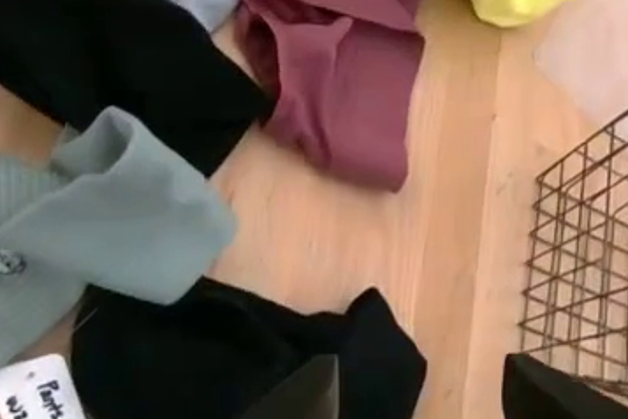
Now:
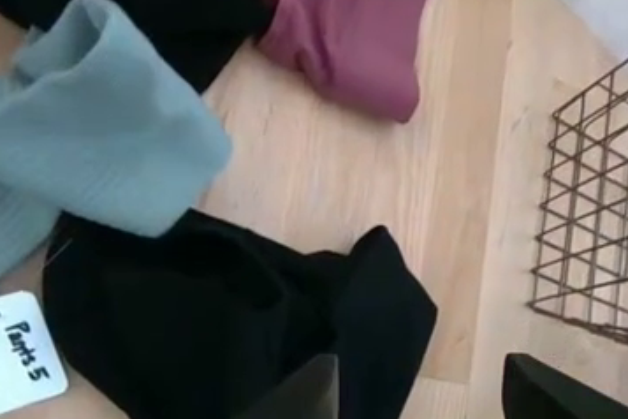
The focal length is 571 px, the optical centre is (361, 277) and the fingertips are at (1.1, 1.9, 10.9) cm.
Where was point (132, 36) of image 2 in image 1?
[153, 145]
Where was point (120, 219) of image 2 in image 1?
[139, 290]
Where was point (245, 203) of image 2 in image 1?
[251, 268]
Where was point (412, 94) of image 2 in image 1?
[402, 167]
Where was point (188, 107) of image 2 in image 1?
[198, 195]
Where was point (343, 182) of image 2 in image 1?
[340, 247]
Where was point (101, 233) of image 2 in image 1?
[122, 302]
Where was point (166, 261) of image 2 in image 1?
[178, 325]
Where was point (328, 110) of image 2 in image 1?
[326, 183]
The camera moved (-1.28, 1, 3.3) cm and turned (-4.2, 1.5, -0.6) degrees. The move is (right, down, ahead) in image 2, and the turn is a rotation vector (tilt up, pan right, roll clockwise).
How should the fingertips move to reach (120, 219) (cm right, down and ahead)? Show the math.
In image 1: (139, 290)
Lens distortion: small
Corrected for the turn = (139, 290) rotated by (4.2, -1.5, 0.6) degrees = (121, 246)
Disparity in y = 246 - 219 = 27 px
Pixels from centre = 246 - 277 = -31 px
Depth = (focal length × move down - pixels from centre × move ahead) / disparity = (571 × 1 - (-31) × 3.3) / 27 = (571 - (-102.3)) / 27 = 673.3 / 27 = 24.9 cm
Right of the camera = (x - centre x) × depth / focal length = (120 - 361) × 24.9 / 571 = -10.5 cm
Down from the camera = (y - centre y) × depth / focal length = (219 - 277) × 24.9 / 571 = -2.5 cm
Offset = (right, down, depth) - fingertips = (-10.5, -2.5, 24.9) - (1.1, 1.9, 10.9) = (-11.6, -4.4, 14.0) cm
Is that point where the fingertips would close? no
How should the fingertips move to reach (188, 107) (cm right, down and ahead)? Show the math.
In image 1: (198, 195)
Lens distortion: small
Corrected for the turn = (198, 195) rotated by (4.2, -1.5, 0.6) degrees = (180, 149)
Disparity in y = 149 - 107 = 42 px
Pixels from centre = 149 - 277 = -128 px
Depth = (focal length × move down - pixels from centre × move ahead) / disparity = (571 × 1 - (-128) × 3.3) / 42 = (571 - (-422.4)) / 42 = 993.4 / 42 = 23.7 cm
Right of the camera = (x - centre x) × depth / focal length = (188 - 361) × 23.7 / 571 = -7.2 cm
Down from the camera = (y - centre y) × depth / focal length = (107 - 277) × 23.7 / 571 = -7.1 cm
Offset = (right, down, depth) - fingertips = (-7.2, -7.1, 23.7) - (1.1, 1.9, 10.9) = (-8.3, -9.0, 12.8) cm
Is that point where the fingertips would close? no
